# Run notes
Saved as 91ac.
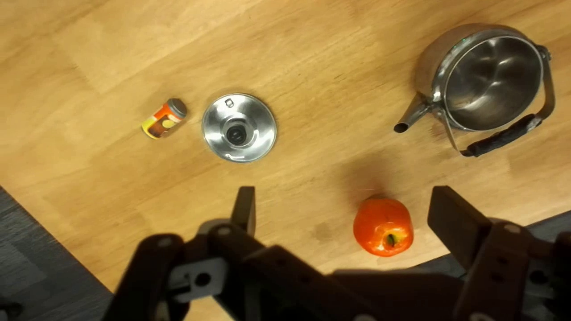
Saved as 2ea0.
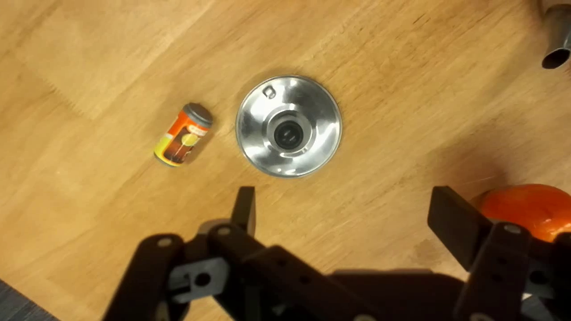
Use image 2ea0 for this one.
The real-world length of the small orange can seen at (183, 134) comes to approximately 6cm.
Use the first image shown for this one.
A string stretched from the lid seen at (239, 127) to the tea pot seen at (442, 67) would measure 23cm.
